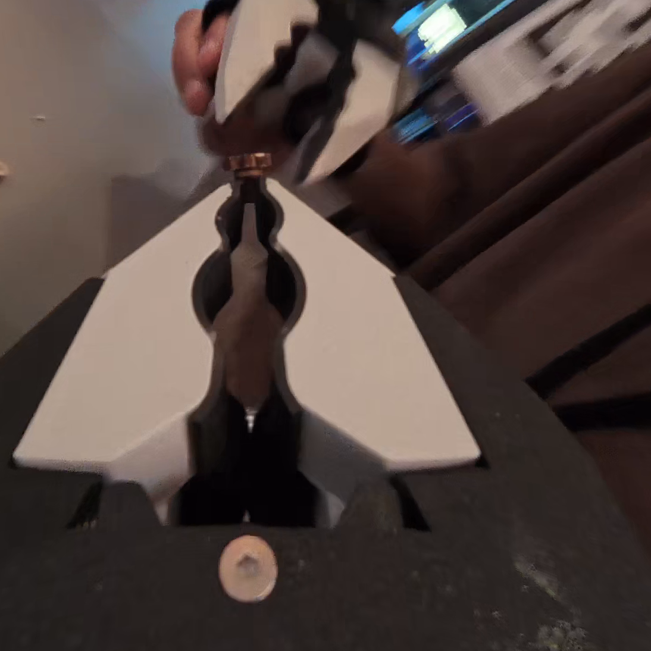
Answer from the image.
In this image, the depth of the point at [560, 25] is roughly 57.6 cm.
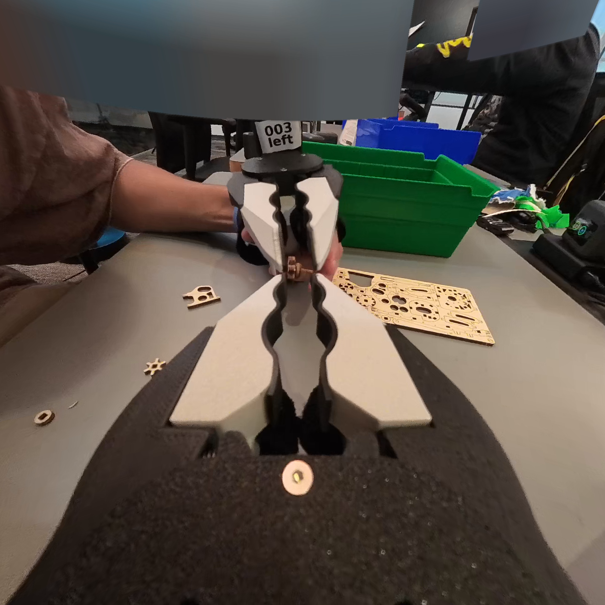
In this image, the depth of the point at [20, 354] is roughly 20.2 cm.
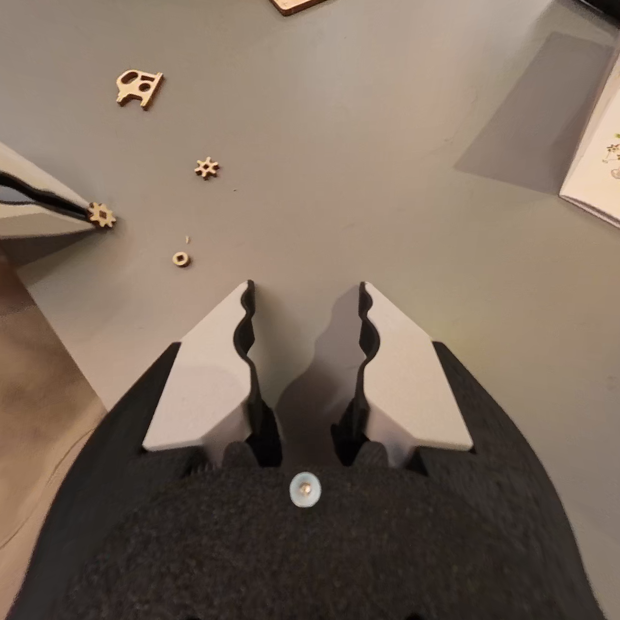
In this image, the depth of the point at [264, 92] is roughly 19.4 cm.
